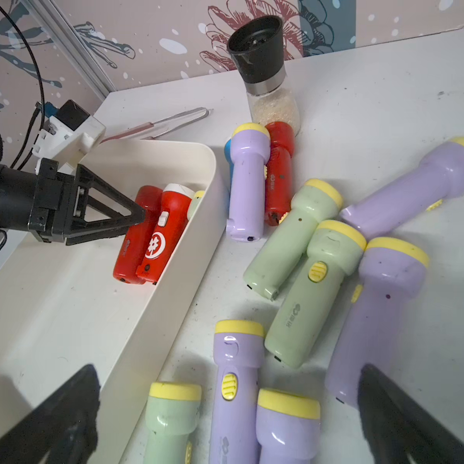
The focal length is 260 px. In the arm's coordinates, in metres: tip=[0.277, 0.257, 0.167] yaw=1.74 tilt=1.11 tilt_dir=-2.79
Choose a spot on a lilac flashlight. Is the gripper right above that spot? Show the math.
Lilac flashlight: at (239, 335)
Where the gripper would land: (286, 401)
Offset right in the picture ≈ -0.033 m
Offset up in the picture ≈ 0.043 m
Picture right, in the arm's axes = (cos(yaw), sin(yaw)) = (cos(1.74), sin(1.74)) = (-0.168, 0.986)
Picture up, in the arm's axes = (-sin(yaw), cos(yaw)) = (-0.986, -0.168)
Move = offset right * picture right + offset up * picture up = -0.033 * (-0.168, 0.986) + 0.043 * (-0.986, -0.168) = (-0.037, -0.040) m
Target = tip + move = (0.277, 0.257) + (-0.037, -0.040) = (0.240, 0.217) m
Length of the move = sqrt((-0.037)^2 + (-0.040)^2) = 0.054 m
Lined up (within 0.02 m)? 0.054 >= 0.02, so no
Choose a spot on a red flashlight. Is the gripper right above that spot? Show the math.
Red flashlight: at (177, 195)
Where the gripper would land: (286, 401)
Offset right in the picture ≈ -0.108 m
Offset up in the picture ≈ 0.204 m
Picture right, in the arm's axes = (cos(yaw), sin(yaw)) = (cos(1.74), sin(1.74)) = (-0.168, 0.986)
Picture up, in the arm's axes = (-sin(yaw), cos(yaw)) = (-0.986, -0.168)
Move = offset right * picture right + offset up * picture up = -0.108 * (-0.168, 0.986) + 0.204 * (-0.986, -0.168) = (-0.183, -0.141) m
Target = tip + move = (0.277, 0.257) + (-0.183, -0.141) = (0.094, 0.116) m
Length of the move = sqrt((-0.183)^2 + (-0.141)^2) = 0.231 m
Lined up (within 0.02 m)? 0.231 >= 0.02, so no
